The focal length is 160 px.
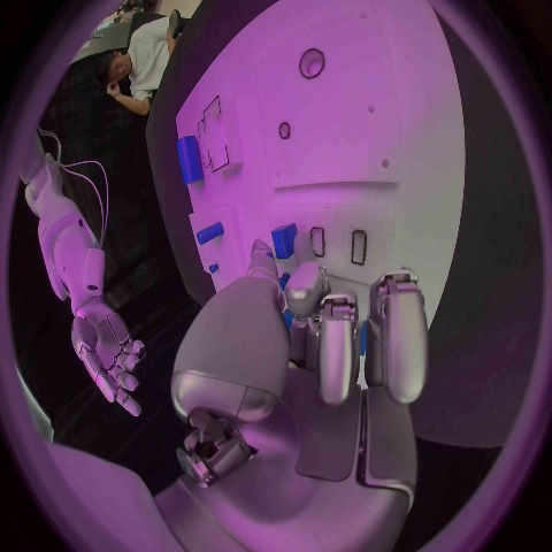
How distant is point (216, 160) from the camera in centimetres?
16.3

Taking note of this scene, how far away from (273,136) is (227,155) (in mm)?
57

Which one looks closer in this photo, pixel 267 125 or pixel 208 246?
pixel 267 125

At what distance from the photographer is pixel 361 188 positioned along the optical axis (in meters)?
0.102

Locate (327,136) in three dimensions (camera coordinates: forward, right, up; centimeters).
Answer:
(9.8, 3.7, 8.5)

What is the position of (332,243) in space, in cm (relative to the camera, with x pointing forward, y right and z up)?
(13.3, 4.8, 2.3)

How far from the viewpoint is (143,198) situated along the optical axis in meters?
0.605

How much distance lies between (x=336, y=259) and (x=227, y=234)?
0.155 m

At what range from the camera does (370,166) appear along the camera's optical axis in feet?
0.292

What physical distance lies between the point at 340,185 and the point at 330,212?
0.79 inches

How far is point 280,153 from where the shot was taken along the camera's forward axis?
12.8 cm

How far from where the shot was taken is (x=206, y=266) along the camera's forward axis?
11.67 inches

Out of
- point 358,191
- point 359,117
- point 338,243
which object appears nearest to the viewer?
point 359,117

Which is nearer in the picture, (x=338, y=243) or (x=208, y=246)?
(x=338, y=243)

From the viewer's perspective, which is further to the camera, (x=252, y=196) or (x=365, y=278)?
(x=252, y=196)

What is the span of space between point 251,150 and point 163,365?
0.904 m

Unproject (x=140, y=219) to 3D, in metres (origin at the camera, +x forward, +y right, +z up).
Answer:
(0.629, -0.739, 0.245)

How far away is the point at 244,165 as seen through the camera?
162mm

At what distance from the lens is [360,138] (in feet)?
0.279

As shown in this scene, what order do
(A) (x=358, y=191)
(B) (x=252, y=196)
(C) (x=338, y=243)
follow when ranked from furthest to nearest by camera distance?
(B) (x=252, y=196)
(C) (x=338, y=243)
(A) (x=358, y=191)

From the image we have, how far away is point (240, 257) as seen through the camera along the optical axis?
0.223 m

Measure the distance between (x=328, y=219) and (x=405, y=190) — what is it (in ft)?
0.215

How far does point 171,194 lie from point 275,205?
1.121 feet
